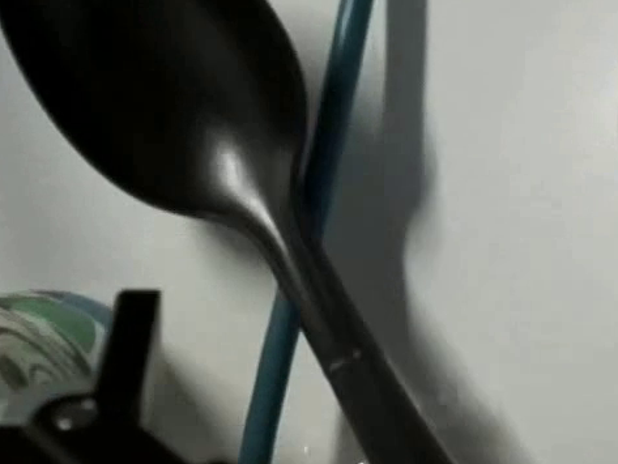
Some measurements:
**If I drew a straight line from the serving spoon at (139, 32) to the spot at pixel (613, 97), how long would it be? Not visible? Then just say 'can't see it'.**
121 millimeters

